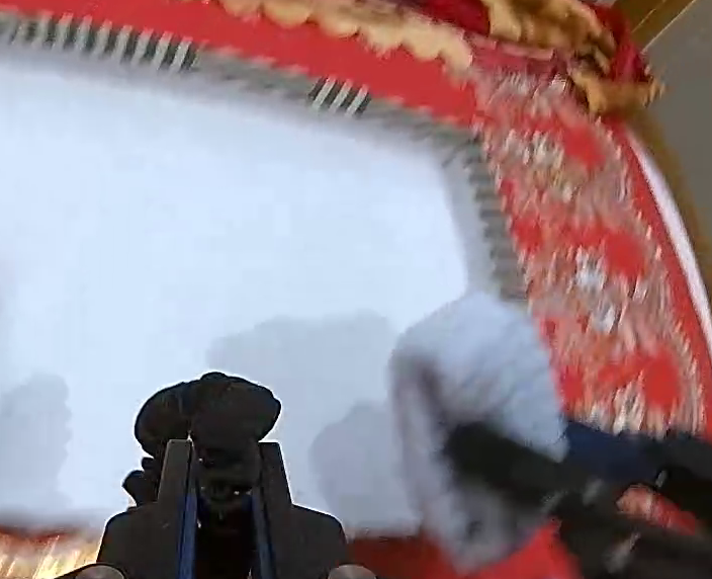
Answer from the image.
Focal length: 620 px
Find the distance between the spot at (617, 378) and the spot at (8, 106). (Unit: m) No need to be exact.
Answer: The distance is about 0.42m.
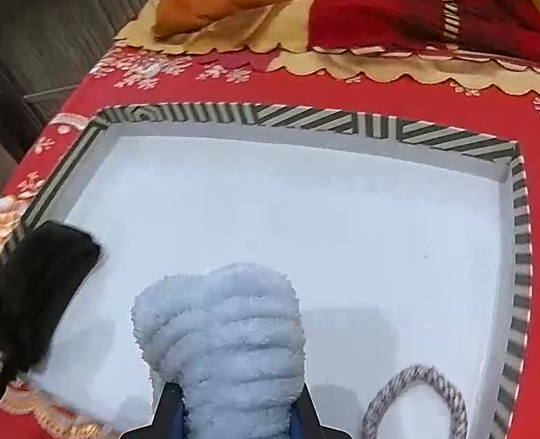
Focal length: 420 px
Find the distance between the spot at (95, 234) and the spot at (304, 233). (Unit: m) No need to be exact.
Answer: The distance is about 0.16m.
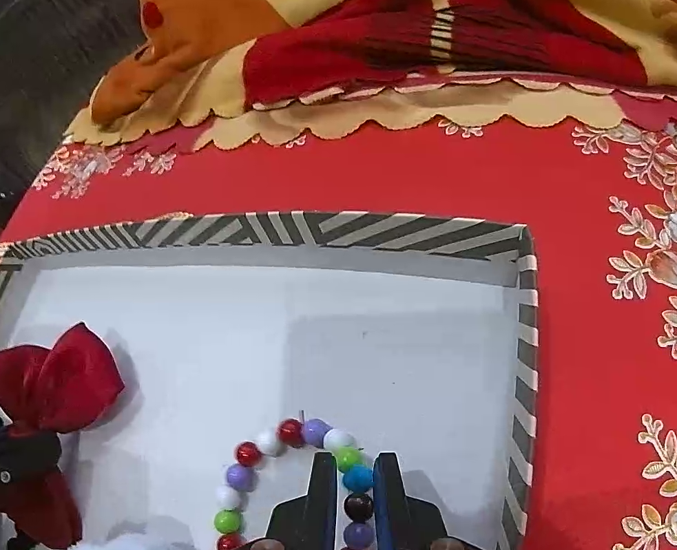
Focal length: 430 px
Find the distance between the spot at (585, 73) and the spot at (281, 462). (Unit: m) No need to be exact.
Answer: The distance is about 0.29m.
